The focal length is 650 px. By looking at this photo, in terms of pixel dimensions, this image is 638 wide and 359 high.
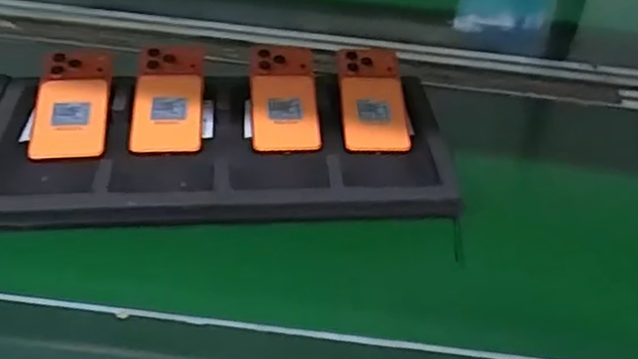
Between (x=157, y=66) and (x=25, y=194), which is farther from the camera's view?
(x=157, y=66)

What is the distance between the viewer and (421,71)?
979mm

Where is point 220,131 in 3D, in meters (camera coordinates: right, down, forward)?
(-0.112, -0.055, 0.751)

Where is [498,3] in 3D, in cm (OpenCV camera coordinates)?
(65.1, -63.7, 233.2)

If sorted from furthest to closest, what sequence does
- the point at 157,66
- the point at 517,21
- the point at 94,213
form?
1. the point at 517,21
2. the point at 157,66
3. the point at 94,213

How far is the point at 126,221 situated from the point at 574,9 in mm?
1070

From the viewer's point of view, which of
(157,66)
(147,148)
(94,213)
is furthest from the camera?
(157,66)

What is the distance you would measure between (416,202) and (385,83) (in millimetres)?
191

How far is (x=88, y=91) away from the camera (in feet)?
2.475

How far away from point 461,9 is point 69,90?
1951 millimetres

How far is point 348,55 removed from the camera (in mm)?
825

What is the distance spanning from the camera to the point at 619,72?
0.948 metres

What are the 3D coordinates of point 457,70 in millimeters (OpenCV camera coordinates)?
(208, -164, 974)

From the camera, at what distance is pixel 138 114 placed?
74.2cm

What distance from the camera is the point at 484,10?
239.0 cm

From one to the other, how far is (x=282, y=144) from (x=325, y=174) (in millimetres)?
76

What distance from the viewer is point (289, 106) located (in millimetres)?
763

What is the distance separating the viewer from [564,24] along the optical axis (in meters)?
1.369

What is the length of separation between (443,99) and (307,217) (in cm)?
64.8

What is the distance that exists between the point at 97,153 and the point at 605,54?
1055 millimetres

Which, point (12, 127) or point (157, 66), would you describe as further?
point (157, 66)

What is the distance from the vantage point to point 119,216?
640 mm

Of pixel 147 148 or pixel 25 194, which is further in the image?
pixel 147 148
